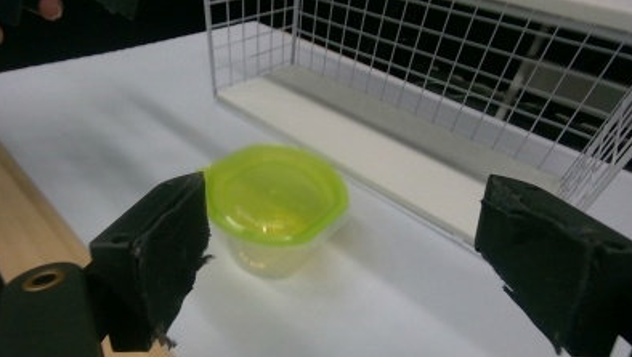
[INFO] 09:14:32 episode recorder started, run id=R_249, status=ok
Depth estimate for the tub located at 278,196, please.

261 mm.

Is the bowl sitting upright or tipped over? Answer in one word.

Upright

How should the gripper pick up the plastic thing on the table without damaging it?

Grip it gently around its sides so the thin plastic doesn't get crushed.

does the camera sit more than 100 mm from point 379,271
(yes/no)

Yes.

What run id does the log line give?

R_249

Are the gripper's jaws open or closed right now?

The gripper is open, with a wide gap between its two dark jaws.

